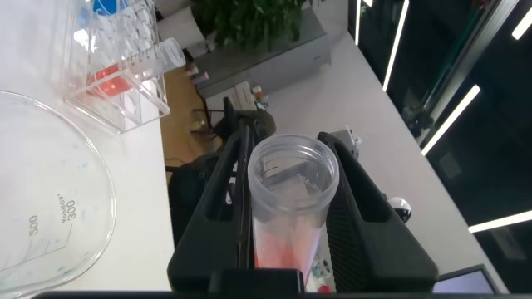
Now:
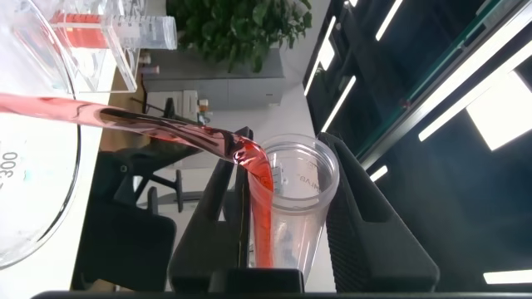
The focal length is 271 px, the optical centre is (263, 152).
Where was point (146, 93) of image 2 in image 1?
[205, 100]
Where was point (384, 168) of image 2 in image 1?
[475, 88]
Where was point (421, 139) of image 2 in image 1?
[517, 36]
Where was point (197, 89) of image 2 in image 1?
[246, 79]
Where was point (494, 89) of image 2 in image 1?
out of view
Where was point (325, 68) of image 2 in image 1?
[370, 4]
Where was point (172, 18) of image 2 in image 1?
[171, 39]
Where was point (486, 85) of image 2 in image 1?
out of view
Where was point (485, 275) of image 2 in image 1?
out of view
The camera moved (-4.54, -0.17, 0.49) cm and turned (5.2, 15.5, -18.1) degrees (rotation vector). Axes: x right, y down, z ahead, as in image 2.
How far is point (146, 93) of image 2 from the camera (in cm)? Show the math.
Match in image 1: (205, 100)
Lens distortion: small
With the camera's turn undone = (205, 100) rotated by (-5.2, -15.5, 18.1) degrees = (142, 93)
Parallax in x = 142 - 146 = -4 px, too small to triangulate
Depth ~ 321.7 cm
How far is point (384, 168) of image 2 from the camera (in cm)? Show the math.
Match in image 1: (475, 88)
Lens distortion: small
With the camera's turn undone = (475, 88) rotated by (-5.2, -15.5, 18.1) degrees = (379, 168)
Parallax in x = 379 - 384 = -5 px, too small to triangulate
Depth ~ 442.3 cm
